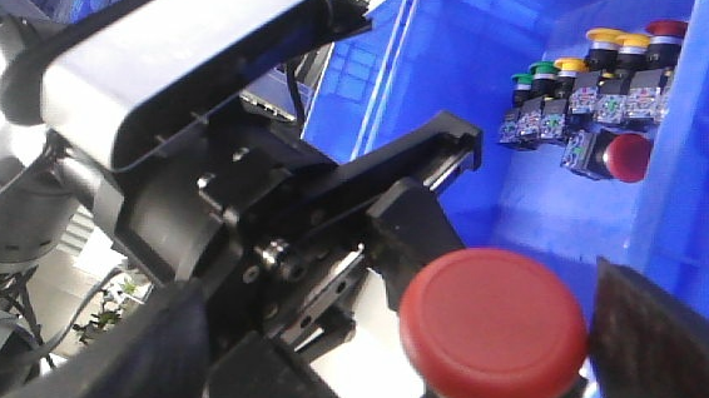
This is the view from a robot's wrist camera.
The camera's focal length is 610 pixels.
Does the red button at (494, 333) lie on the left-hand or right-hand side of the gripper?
right
